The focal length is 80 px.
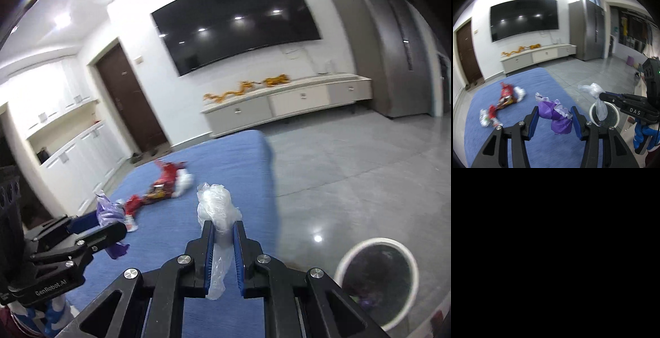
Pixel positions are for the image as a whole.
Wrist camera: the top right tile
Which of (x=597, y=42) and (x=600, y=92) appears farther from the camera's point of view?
(x=597, y=42)

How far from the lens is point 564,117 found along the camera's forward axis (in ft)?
0.355

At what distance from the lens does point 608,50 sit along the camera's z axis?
217.8 centimetres

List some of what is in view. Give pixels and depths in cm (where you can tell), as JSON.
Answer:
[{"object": "wall TV", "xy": [524, 19]}, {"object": "grey fridge", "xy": [586, 29], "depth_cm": 139.8}, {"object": "blue table", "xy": [476, 140]}, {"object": "white TV cabinet", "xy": [537, 57], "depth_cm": 155.8}, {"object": "crumpled purple wrapper", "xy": [556, 116], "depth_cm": 10.9}, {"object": "white-rimmed bin", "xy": [591, 113], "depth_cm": 47.3}]

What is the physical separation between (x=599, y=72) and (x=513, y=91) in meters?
1.649

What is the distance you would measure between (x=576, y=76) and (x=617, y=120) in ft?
3.439

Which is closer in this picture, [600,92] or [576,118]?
[576,118]

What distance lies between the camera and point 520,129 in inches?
2.69

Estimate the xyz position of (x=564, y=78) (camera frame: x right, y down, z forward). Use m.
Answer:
(0.148, -0.142, 1.315)

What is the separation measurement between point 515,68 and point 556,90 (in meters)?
1.383

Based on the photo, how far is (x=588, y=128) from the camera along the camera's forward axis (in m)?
0.070

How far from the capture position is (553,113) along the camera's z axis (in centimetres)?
10.9

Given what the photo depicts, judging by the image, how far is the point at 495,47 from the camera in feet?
3.794

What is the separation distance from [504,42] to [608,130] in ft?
6.189

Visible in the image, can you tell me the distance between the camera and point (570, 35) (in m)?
1.898

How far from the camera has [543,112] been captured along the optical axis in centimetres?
10.9

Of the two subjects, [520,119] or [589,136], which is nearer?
[589,136]

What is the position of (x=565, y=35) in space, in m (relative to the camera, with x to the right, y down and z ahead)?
(0.270, -1.431, 1.882)
